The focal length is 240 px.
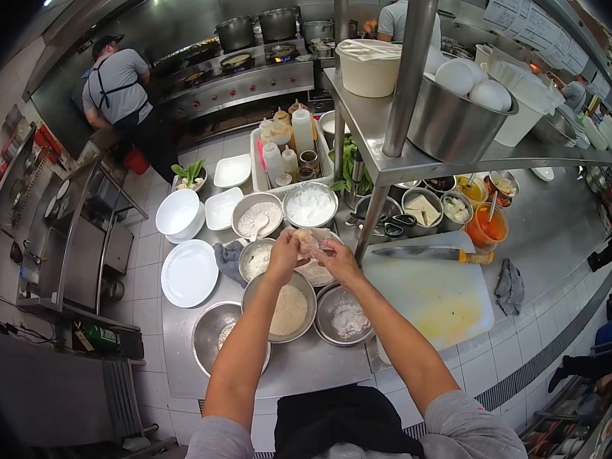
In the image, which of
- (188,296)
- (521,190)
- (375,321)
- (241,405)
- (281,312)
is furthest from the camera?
(521,190)

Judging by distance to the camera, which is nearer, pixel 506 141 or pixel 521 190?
pixel 506 141

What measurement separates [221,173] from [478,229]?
92.4 centimetres

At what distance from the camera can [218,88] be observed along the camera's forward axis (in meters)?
1.68

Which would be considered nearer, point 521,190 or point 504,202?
point 504,202

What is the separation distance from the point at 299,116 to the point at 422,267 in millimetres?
609

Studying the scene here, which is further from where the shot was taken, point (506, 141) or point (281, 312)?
point (281, 312)

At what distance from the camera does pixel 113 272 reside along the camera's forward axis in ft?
5.27

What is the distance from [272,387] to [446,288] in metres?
0.57

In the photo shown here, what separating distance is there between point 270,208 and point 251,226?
0.287ft

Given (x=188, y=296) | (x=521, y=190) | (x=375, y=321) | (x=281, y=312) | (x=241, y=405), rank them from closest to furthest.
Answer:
(x=241, y=405) < (x=375, y=321) < (x=281, y=312) < (x=188, y=296) < (x=521, y=190)

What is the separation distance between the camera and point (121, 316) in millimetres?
1463

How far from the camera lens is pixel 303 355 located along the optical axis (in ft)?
1.89

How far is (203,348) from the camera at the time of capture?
1.818 ft

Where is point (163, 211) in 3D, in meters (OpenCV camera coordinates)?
(-0.524, -0.072, 0.749)

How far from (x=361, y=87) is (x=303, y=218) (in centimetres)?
45.2

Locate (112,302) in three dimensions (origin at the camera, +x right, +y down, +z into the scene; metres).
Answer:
(-1.732, 0.615, 1.478)

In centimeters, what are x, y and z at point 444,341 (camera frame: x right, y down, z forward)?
(38.2, 30.7, 51.4)

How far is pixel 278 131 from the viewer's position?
0.68m

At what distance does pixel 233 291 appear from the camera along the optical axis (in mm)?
693

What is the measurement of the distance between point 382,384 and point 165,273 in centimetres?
135.1

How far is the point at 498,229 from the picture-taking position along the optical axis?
24.43 inches

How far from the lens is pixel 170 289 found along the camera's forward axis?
0.67 meters
